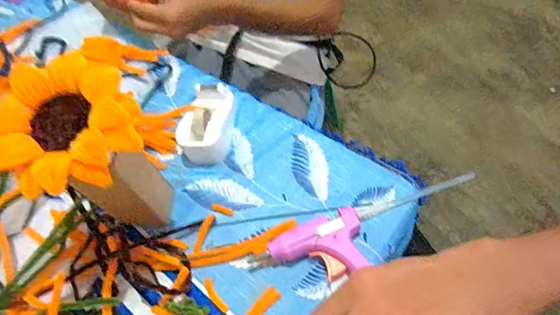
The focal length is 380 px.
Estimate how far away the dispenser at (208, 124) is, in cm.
48.5
